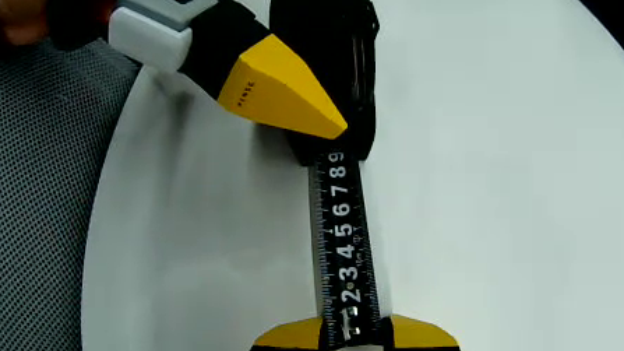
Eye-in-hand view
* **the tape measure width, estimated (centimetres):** 2.3
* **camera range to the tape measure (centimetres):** 11.1
